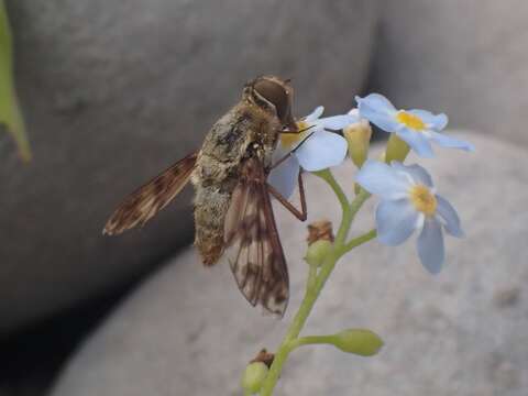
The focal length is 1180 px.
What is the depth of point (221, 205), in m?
0.08
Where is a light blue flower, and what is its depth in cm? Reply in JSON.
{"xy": [409, 124], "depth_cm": 7.1}
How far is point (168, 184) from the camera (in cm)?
8.6
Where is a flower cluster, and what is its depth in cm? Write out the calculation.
Pixel: (377, 175)
Endpoints: (305, 118), (461, 228)
Apparent span = √((461 - 305)² + (228 - 118)²) = 191 px
Physical span ≈ 1.1 cm
Depth = focal length · physical span / apparent span = 1180 · 1.1 / 191 = 6.8 cm
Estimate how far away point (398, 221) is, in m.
0.07
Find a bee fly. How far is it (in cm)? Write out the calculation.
Pixel: (233, 193)
Endpoints: (246, 298), (249, 83)
Apparent span = √((249 - 246)² + (298 - 83)²) = 215 px
Physical span ≈ 1.4 cm
Depth = focal length · physical span / apparent span = 1180 · 1.4 / 215 = 7.7 cm
